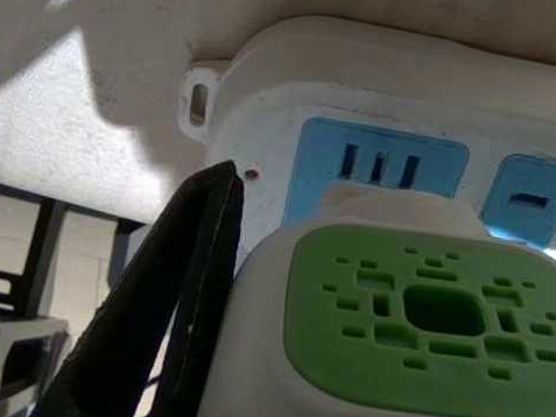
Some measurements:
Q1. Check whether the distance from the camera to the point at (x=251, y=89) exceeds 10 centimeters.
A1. yes

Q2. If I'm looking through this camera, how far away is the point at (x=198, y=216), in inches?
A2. 4.6 inches

